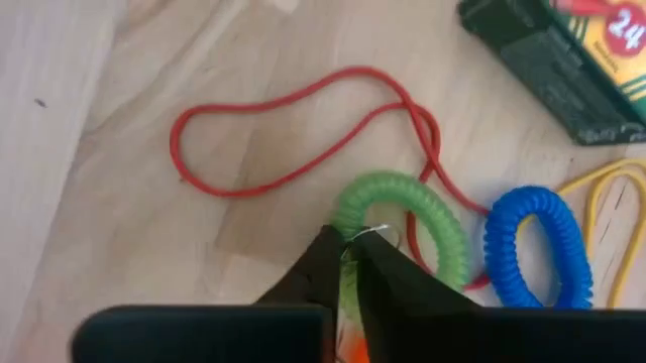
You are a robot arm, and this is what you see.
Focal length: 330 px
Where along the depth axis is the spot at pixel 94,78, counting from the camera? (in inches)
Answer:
About 3.7 inches.
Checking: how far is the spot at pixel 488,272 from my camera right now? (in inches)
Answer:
Roughly 4.5 inches.
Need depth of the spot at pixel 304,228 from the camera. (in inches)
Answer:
4.3 inches.
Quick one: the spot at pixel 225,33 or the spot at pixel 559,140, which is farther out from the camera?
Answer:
The spot at pixel 559,140.
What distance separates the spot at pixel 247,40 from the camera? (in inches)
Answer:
4.0 inches or so.
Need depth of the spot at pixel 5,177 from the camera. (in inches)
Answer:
That's 3.6 inches.
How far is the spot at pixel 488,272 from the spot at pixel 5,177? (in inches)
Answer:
approx 6.1 inches
